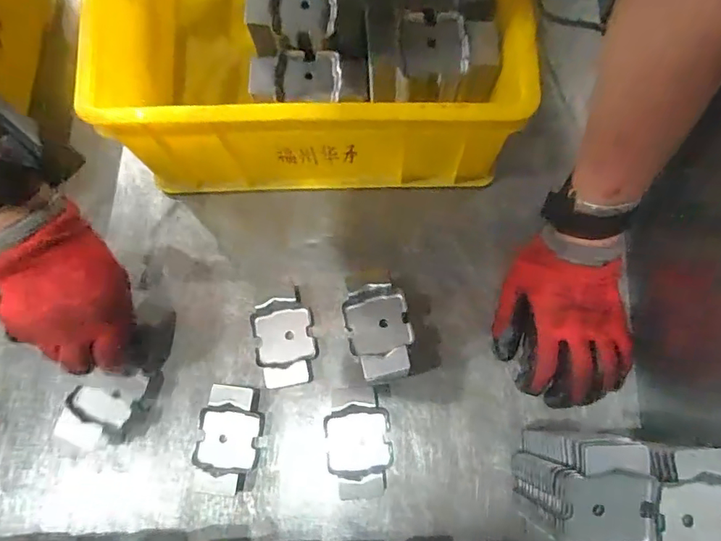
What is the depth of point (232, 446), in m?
0.424
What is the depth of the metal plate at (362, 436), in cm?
43.3
